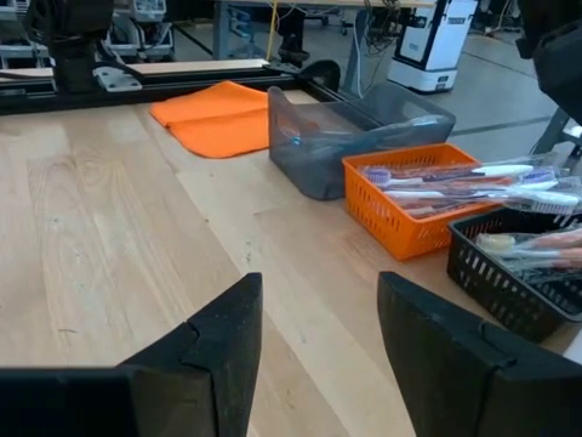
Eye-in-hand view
Need the closer of the point at [6, 63] and the point at [169, 97] to the camera.
Answer:
The point at [169, 97]
Determine whether the point at [458, 219] is positioned at a distance of less than 10 cm from the camera. True or false?
Answer:
False
Answer this for the image: the point at [175, 114] closer to the camera than the point at [495, 147]? True or false?
Answer:
True
What's the z-distance of the point at [100, 37] from the camera in centimetres?
Answer:
51.6 cm
